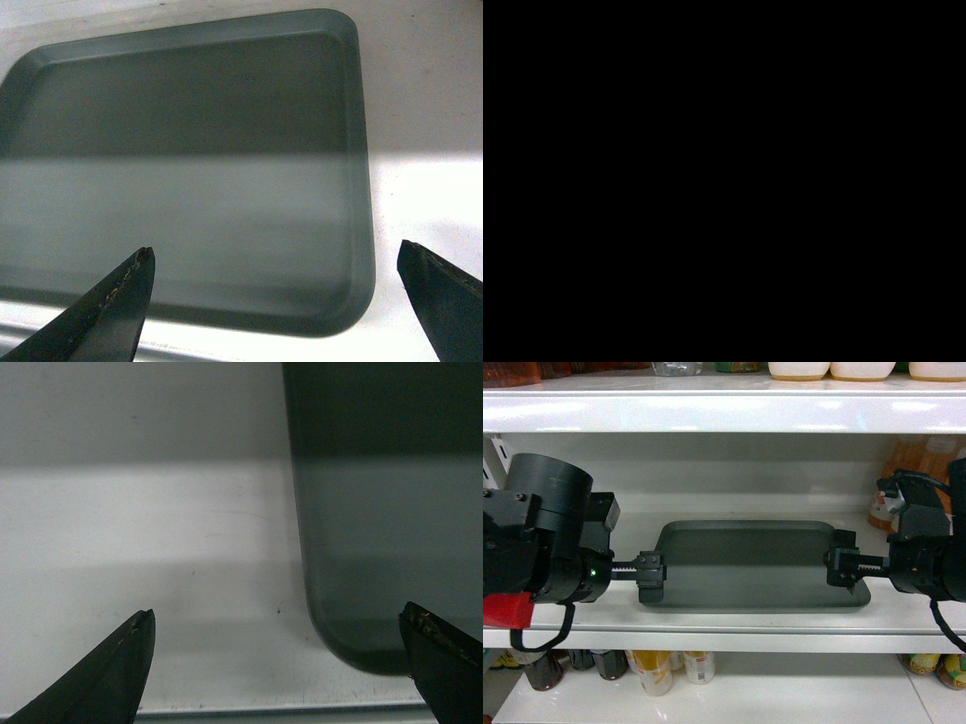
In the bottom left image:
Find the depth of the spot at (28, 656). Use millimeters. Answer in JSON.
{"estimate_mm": 132}
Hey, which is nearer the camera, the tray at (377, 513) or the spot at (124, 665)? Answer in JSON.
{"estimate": "spot at (124, 665)"}
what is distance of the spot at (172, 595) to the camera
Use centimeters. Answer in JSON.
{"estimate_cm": 14}
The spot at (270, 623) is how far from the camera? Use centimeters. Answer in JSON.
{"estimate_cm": 14}
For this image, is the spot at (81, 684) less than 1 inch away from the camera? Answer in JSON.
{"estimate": false}
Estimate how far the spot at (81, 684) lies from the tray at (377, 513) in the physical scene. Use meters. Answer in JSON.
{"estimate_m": 0.13}
